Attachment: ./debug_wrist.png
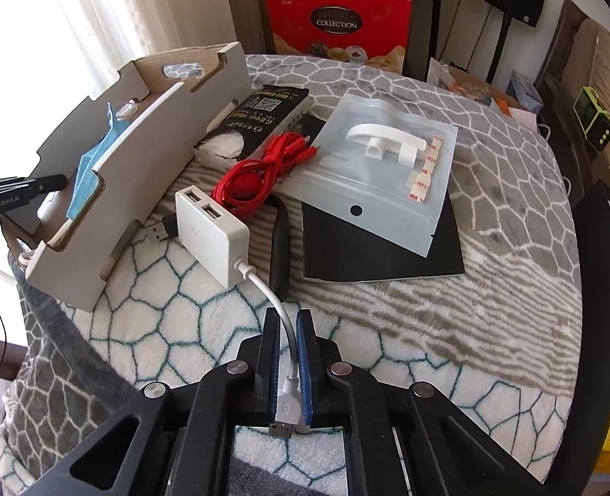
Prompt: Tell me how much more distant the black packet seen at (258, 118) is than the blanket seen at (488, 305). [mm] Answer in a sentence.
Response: Seen from the camera, the black packet seen at (258, 118) lies further off than the blanket seen at (488, 305) by about 45 mm.

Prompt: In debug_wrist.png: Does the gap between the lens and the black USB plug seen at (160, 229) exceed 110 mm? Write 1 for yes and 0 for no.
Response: 1

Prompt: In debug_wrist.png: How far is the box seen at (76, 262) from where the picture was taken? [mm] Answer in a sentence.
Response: The box seen at (76, 262) sits 121 mm from the camera.

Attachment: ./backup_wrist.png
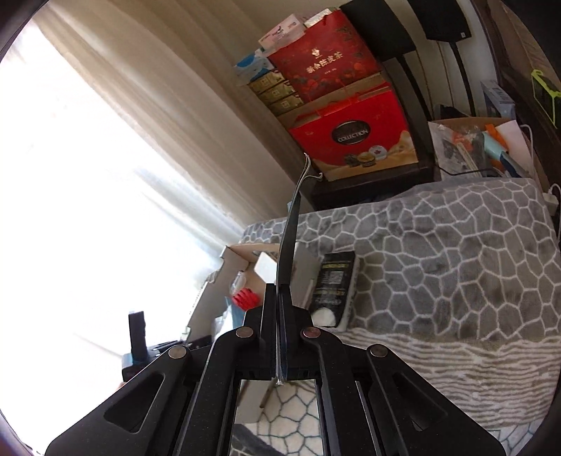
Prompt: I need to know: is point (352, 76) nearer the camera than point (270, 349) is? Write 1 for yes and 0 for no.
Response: 0

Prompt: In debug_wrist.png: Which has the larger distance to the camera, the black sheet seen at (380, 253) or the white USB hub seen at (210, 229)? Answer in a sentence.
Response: Of the black sheet seen at (380, 253) and the white USB hub seen at (210, 229), the one with the larger depth is the black sheet.

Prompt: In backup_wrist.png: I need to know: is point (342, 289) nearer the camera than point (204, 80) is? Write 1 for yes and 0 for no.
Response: 1

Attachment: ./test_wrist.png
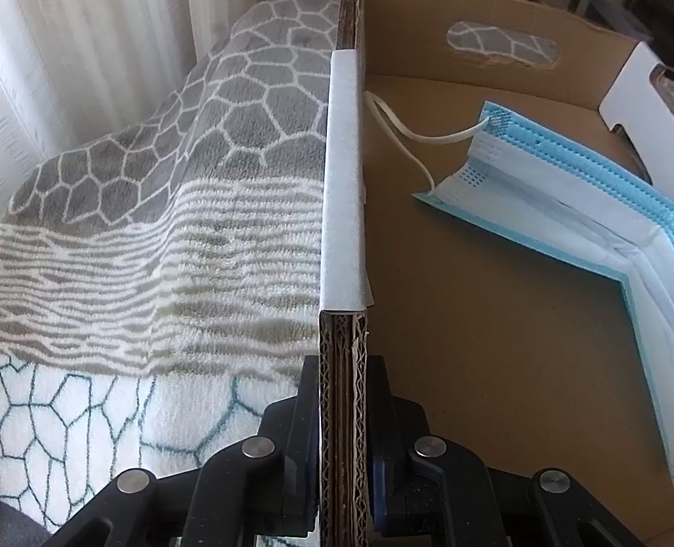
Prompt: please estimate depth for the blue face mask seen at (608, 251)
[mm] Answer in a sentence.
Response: The blue face mask seen at (608, 251) sits 140 mm from the camera.

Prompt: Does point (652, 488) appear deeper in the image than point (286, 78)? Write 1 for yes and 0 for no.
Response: 0

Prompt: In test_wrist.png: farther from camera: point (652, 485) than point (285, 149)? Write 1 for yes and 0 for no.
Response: 0

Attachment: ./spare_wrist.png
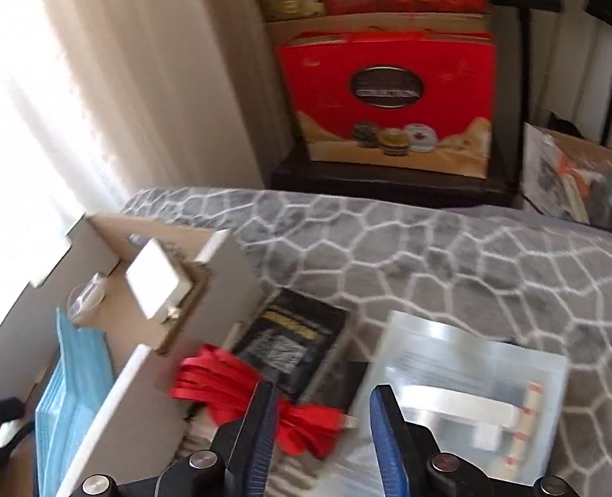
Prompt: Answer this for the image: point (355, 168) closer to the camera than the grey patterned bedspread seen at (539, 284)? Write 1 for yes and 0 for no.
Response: 0

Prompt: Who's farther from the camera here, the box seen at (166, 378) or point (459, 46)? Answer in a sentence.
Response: Of the two, the box seen at (166, 378) and point (459, 46), the farther is point (459, 46).

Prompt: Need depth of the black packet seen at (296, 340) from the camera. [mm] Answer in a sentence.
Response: From the viewpoint of this photo, the black packet seen at (296, 340) is 190 mm away.

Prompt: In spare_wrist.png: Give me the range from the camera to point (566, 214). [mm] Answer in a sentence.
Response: Point (566, 214) sits 447 mm from the camera.

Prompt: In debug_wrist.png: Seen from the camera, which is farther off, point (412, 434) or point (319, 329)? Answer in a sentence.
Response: Of point (412, 434) and point (319, 329), the one with the larger depth is point (319, 329).

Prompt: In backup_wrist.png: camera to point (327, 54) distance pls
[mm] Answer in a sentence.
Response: The z-distance from the camera to point (327, 54) is 425 mm.

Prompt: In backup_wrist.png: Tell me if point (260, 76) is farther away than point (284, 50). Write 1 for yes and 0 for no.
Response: 1

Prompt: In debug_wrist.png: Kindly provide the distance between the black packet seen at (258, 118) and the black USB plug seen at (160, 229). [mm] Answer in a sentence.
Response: The direct distance between the black packet seen at (258, 118) and the black USB plug seen at (160, 229) works out to 108 mm.

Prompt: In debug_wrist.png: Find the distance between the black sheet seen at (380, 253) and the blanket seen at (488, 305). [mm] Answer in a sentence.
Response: The black sheet seen at (380, 253) and the blanket seen at (488, 305) are 81 mm apart.

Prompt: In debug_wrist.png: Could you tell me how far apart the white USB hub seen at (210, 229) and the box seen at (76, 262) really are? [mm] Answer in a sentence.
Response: The box seen at (76, 262) lies at a distance from the white USB hub seen at (210, 229) of about 97 mm.

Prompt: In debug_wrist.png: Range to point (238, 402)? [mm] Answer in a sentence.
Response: The camera depth at point (238, 402) is 66 mm.

